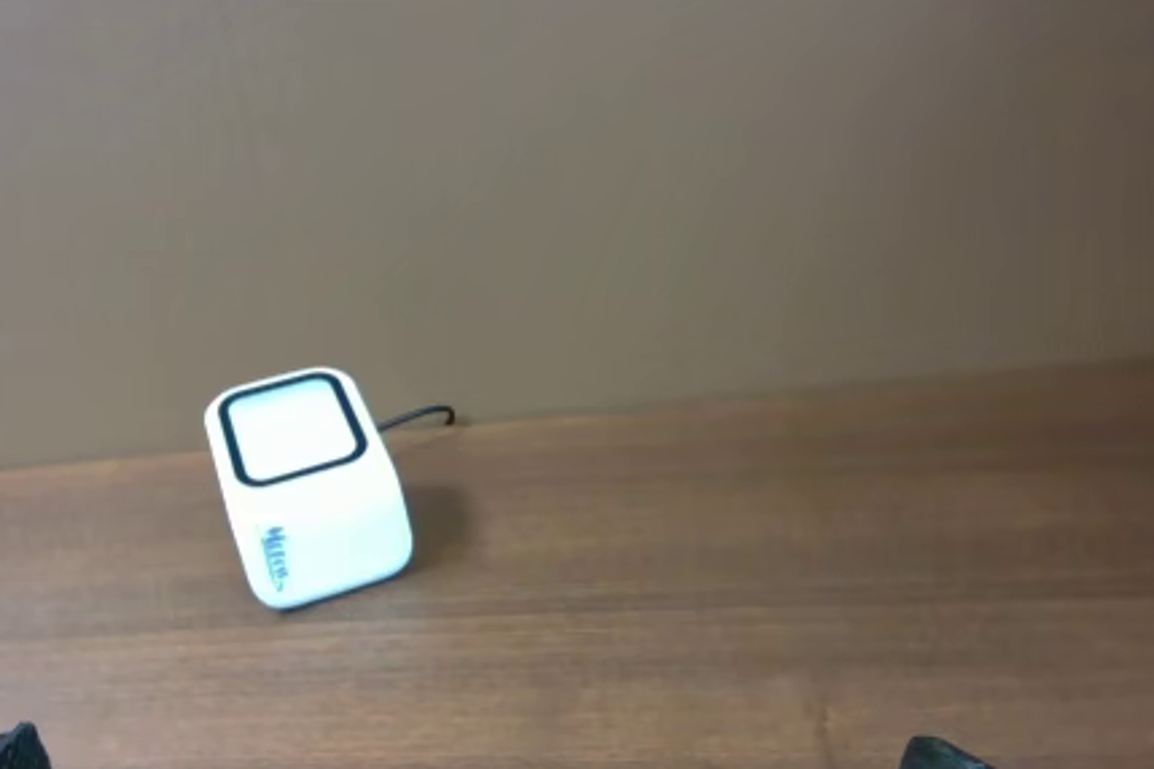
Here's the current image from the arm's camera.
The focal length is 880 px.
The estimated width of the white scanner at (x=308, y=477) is 8.8 cm.
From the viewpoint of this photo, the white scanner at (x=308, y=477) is 45.7 cm away.
